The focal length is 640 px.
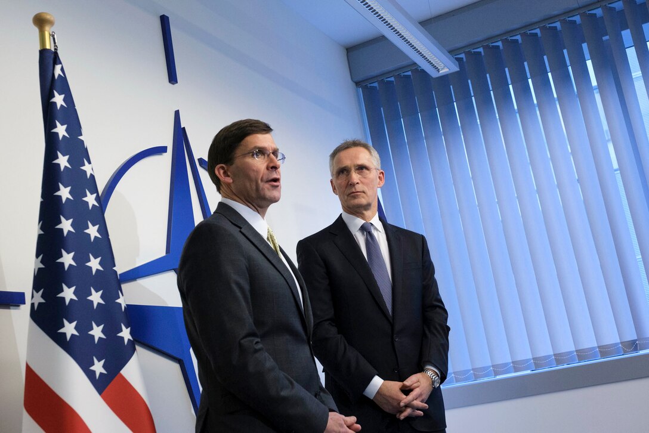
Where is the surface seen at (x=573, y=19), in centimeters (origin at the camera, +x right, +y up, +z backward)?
(166, 131, -427)

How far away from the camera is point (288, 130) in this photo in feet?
12.9

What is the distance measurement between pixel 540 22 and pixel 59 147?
136 inches

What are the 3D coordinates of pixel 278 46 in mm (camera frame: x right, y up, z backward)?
(-290, 1079, -4066)

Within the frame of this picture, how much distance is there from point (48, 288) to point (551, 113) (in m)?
3.41

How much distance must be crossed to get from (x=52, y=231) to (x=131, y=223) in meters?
0.69

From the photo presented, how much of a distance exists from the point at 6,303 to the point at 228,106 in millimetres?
1757

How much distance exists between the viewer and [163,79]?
9.77ft

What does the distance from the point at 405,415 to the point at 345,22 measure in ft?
10.3

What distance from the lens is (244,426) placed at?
1.62m

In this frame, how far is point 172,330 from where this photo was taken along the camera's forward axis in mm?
2555

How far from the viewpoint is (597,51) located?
4.12 meters

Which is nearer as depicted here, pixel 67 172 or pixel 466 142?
pixel 67 172

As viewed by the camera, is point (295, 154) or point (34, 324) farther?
point (295, 154)

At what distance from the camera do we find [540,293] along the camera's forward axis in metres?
4.03

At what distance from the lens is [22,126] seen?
2.18 meters

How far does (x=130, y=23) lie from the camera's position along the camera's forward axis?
2848mm

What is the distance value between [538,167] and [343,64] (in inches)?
66.6

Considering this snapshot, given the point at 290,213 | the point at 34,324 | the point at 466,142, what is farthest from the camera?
the point at 466,142

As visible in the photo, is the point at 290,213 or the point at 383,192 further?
the point at 383,192

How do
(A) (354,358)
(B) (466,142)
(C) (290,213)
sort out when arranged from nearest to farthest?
(A) (354,358), (C) (290,213), (B) (466,142)

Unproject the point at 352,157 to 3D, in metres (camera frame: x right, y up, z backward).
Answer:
(0.13, 0.26, -2.88)

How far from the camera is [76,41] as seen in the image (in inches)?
99.6
